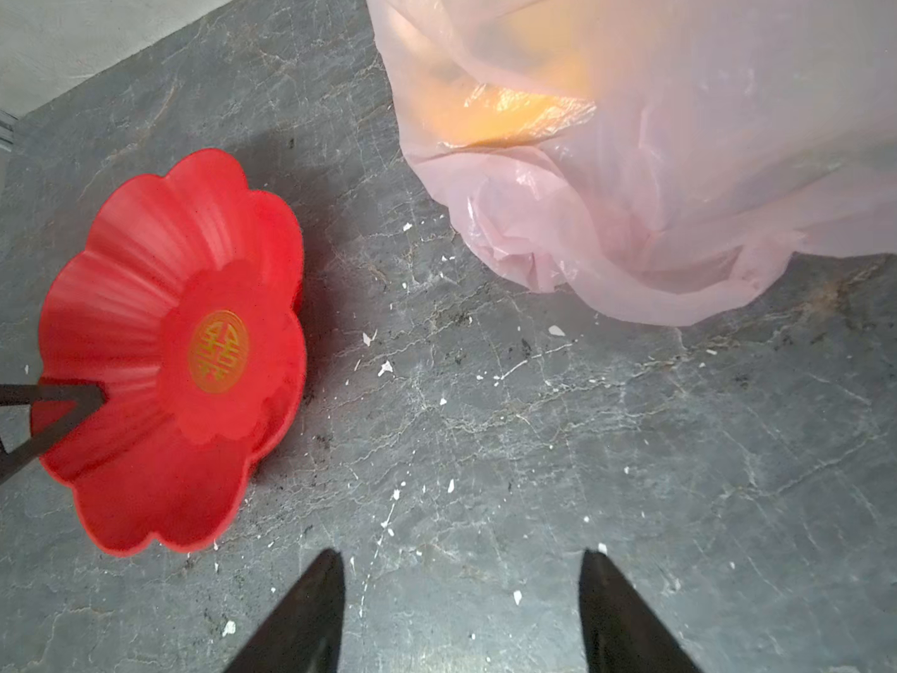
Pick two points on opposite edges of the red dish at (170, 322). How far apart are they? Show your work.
Real size ≈ 24.6 cm
Edges: (168, 173), (176, 550)
Size in the image = √((176 - 168)² + (550 - 173)²) = 377 px
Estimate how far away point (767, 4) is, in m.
0.13
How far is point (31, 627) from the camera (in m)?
0.38
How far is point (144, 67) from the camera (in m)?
0.47
